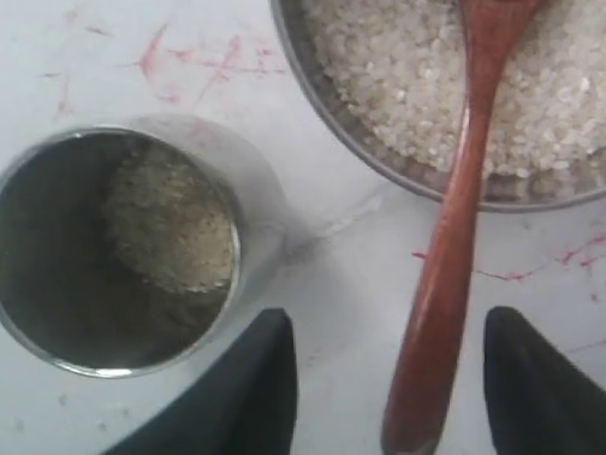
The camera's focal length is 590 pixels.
[INFO] up/down move to align with the rice seen at 397,66 (tool frame) (inches): 2.1 up
[INFO] the rice seen at 397,66 forward separation from fingertips along the gripper's pointing direction (inches): 3.2
[INFO] fingertip-to-rice seen at 397,66 lateral offset (inches): 0.2 right
